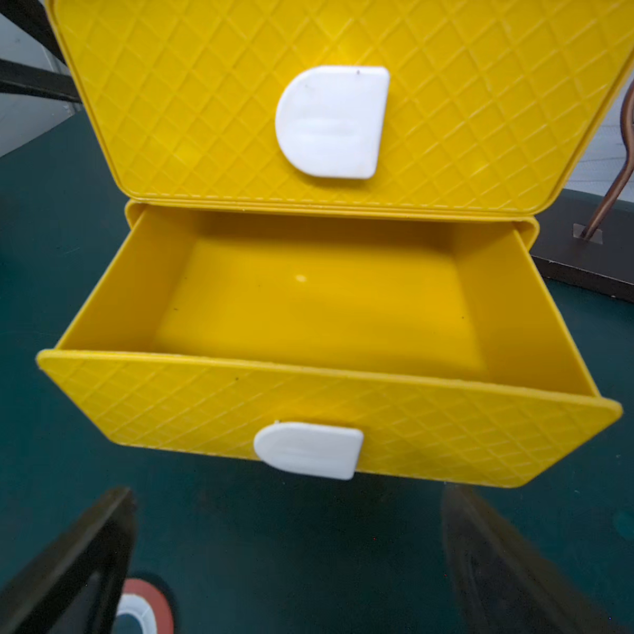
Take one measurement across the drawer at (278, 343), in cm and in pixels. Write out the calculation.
Real size ≈ 19.4 cm
Edge pixels: (64, 334), (579, 356)
Size in pixels = √((579 − 64)² + (356 − 334)²) = 515 px
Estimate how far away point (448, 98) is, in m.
0.13
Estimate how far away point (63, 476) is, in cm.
23.7
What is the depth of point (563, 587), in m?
0.06
